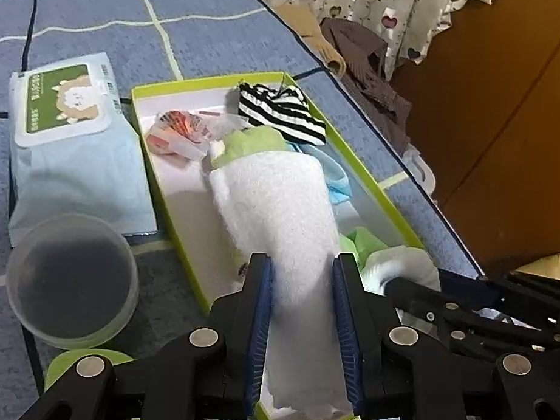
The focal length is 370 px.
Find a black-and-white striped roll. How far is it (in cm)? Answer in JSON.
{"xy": [282, 109], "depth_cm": 29.4}
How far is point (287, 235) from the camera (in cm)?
13.0
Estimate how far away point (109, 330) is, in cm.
14.1
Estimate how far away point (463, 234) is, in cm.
108.2
